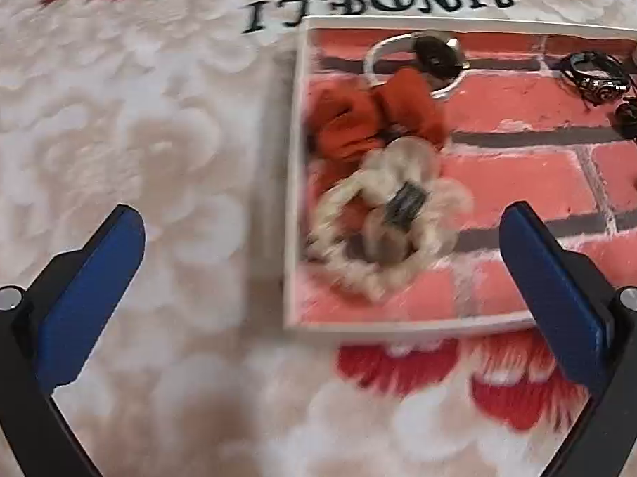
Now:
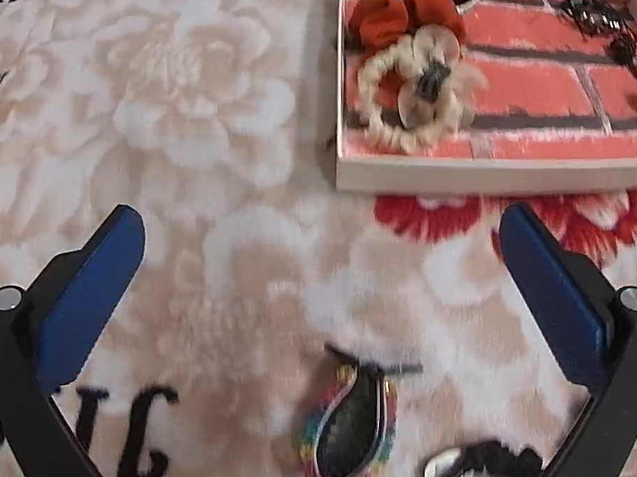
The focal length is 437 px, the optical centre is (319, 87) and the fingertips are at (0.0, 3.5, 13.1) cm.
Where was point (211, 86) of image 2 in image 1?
[154, 203]
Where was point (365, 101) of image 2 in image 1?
[324, 240]
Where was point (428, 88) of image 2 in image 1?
[400, 216]
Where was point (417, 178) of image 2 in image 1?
[384, 333]
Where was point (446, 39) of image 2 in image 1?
[423, 153]
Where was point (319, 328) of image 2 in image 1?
out of view
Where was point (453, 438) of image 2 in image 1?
out of view
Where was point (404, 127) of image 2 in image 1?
[371, 262]
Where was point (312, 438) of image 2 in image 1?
out of view
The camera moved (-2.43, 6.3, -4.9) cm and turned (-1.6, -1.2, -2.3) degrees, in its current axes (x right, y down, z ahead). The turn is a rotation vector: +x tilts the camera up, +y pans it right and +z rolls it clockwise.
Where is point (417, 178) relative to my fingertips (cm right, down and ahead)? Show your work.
In image 1: (384, 333)
Lens distortion: too large to triangulate
Estimated depth ≈ 23.1 cm
Right of the camera ≈ 5.4 cm
Down from the camera ≈ 5.0 cm
From the fingertips = (right, down, depth) − fingertips = (5.4, 5.0, 23.1) − (0.0, 3.5, 13.1) = (5.4, 1.5, 10.0) cm
Is that point where the fingertips would close? no
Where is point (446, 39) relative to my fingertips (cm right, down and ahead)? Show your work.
In image 1: (423, 153)
Lens distortion: small
With the camera's turn undone = (423, 153) rotated by (1.6, 1.2, 2.3) degrees = (430, 145)
Disparity in y = 145 − 39 = 106 px
Pixels from centre = 145 − 87 = 58 px
Depth = (focal length × move down − pixels from centre × move ahead) / disparity = (437 × 6.3 − 58 × (-4.9)) / 106 = (2753.1 − (-284.2)) / 106 = 3037.3 / 106 = 28.7 cm
Right of the camera ≈ 8.6 cm
Down from the camera ≈ -3.2 cm
From the fingertips = (right, down, depth) − fingertips = (8.6, -3.2, 28.7) − (0.0, 3.5, 13.1) = (8.6, -6.7, 15.6) cm
Is that point where the fingertips would close? no
